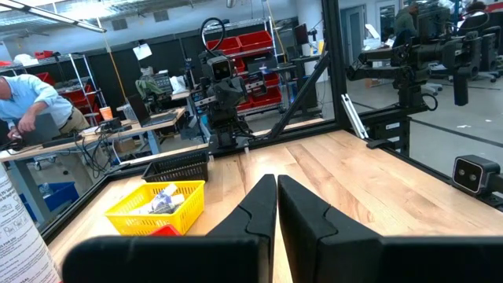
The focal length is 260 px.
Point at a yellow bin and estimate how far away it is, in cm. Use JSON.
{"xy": [131, 224], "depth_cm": 42.4}
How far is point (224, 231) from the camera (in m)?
0.061
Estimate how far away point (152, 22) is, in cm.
406.0
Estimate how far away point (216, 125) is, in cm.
74.1
